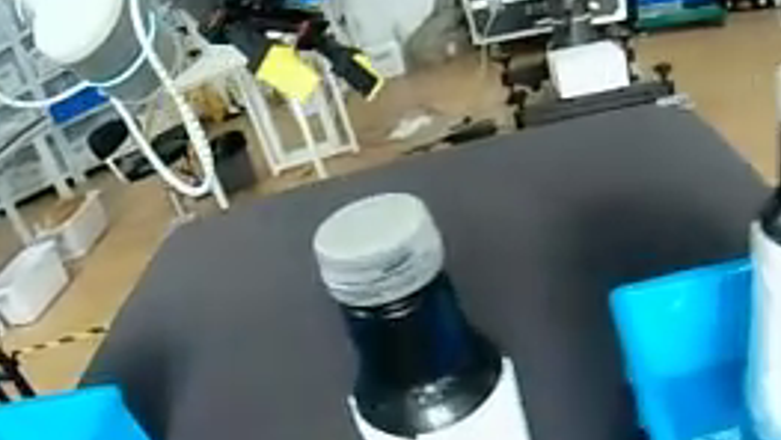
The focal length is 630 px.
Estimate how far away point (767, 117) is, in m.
2.301
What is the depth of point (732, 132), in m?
2.266
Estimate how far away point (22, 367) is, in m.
2.038
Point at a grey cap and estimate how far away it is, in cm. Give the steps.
Pixel: (378, 248)
Endpoints: (318, 270), (436, 230)
Apparent span = √((436 - 318)² + (270 - 230)²) = 125 px
Physical span ≈ 3.9 cm
Depth = focal length · physical span / apparent span = 630 · 3.9 / 125 = 19.7 cm
